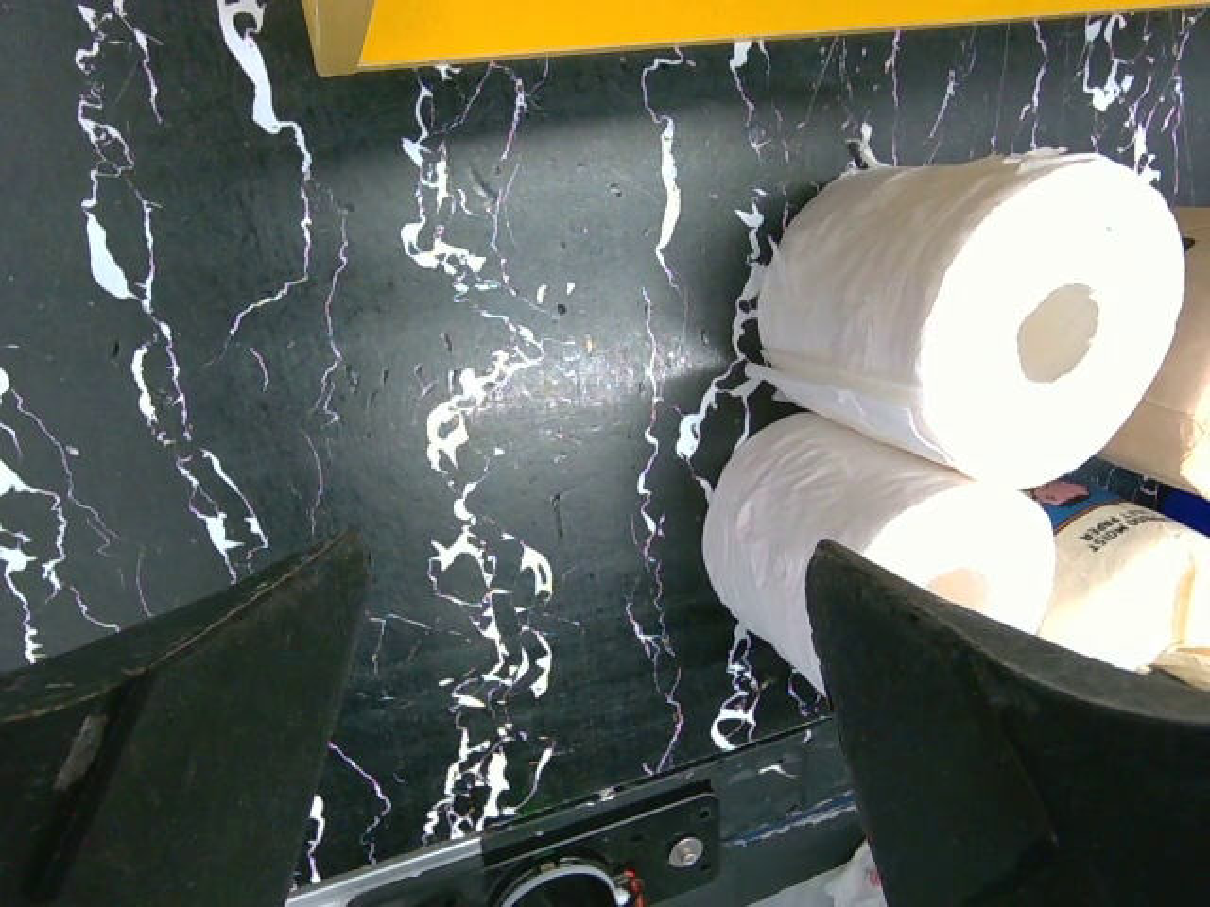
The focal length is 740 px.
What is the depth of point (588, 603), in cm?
33.8
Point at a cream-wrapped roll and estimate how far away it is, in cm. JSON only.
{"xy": [808, 480], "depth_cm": 29.2}
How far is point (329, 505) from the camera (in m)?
0.285
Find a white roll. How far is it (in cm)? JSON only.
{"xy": [972, 312], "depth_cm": 22.9}
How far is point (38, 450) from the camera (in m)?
0.246
